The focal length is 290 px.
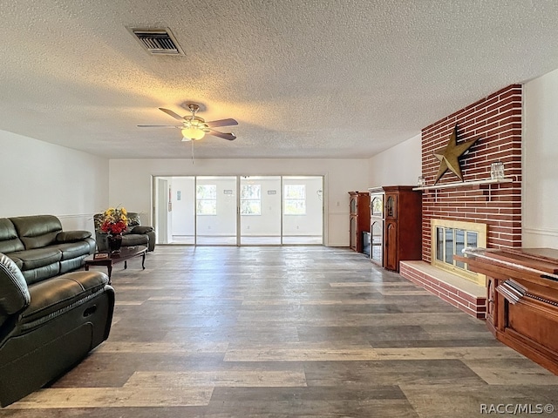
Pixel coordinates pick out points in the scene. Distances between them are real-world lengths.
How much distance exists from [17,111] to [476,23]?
504 centimetres

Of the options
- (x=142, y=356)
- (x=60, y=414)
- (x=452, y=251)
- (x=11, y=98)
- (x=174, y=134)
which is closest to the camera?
(x=60, y=414)

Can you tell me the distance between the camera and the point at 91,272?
2232 mm

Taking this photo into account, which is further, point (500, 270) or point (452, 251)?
point (452, 251)

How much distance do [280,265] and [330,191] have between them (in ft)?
10.0

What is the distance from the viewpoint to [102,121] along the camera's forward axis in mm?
4195

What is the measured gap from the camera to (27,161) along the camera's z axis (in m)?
5.32

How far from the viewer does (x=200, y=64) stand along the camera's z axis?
2445mm

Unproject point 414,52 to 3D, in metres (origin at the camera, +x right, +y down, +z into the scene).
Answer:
(1.06, -1.23, 2.27)

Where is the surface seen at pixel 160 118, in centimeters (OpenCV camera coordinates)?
(-164, -125, 402)

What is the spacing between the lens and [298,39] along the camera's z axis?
209cm

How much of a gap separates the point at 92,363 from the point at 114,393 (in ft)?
1.53

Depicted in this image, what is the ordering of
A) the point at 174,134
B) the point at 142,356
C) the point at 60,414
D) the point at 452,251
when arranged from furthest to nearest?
the point at 174,134
the point at 452,251
the point at 142,356
the point at 60,414

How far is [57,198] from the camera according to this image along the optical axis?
238 inches

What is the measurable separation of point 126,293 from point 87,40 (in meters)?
2.85

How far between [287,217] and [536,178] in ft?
27.1

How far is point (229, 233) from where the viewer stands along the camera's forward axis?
10.7 m

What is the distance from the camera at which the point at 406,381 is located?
1.87 meters

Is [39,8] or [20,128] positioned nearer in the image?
[39,8]

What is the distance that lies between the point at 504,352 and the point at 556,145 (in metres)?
1.89

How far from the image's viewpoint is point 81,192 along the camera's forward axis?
6.76m

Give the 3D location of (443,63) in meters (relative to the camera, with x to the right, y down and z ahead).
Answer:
(1.38, -1.23, 2.44)

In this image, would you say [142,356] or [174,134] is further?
[174,134]
